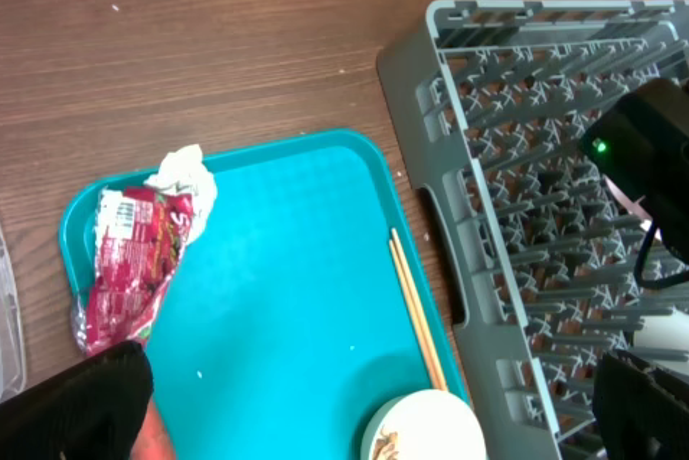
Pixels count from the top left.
**Question:** Should a stitched panorama frame go on the right or left edge to reveal more space on the side of the gripper opposite the red wrapper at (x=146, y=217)?
**Answer:** Right.

**Question:** A hand reaching in from which edge of the photo is less likely to knock the red wrapper, right or left?
**Answer:** Right.

